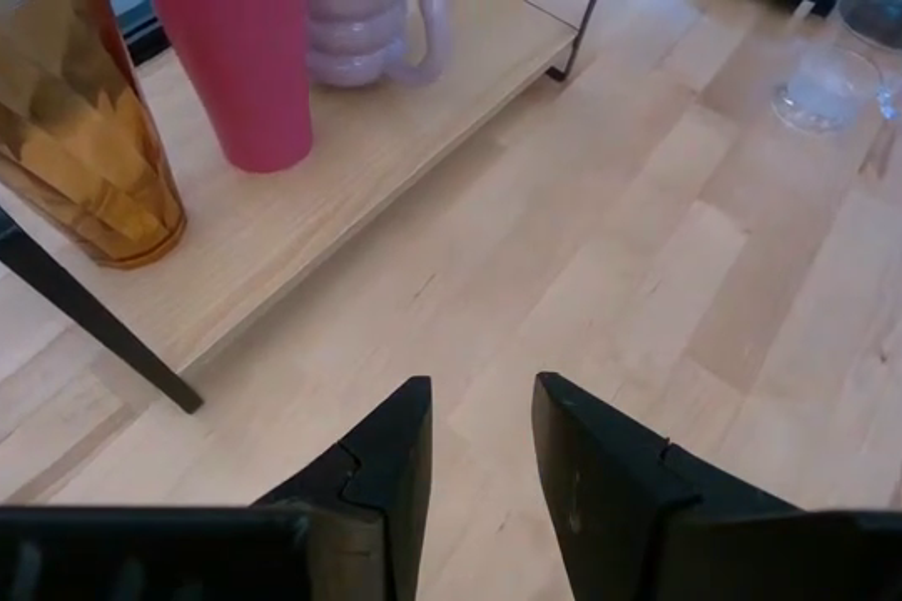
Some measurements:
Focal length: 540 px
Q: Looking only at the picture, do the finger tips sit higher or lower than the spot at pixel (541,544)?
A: higher
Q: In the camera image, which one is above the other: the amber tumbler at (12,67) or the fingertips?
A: the amber tumbler at (12,67)
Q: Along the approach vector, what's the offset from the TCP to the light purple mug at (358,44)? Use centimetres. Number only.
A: 28.0
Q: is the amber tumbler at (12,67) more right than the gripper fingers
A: nope
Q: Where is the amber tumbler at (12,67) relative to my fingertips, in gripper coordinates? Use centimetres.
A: 15.1 left; 7.0 up; 10.3 forward
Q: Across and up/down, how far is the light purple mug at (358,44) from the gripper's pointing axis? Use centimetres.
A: 5.1 left; 9.5 up
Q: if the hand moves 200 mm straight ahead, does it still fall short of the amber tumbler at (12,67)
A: nope
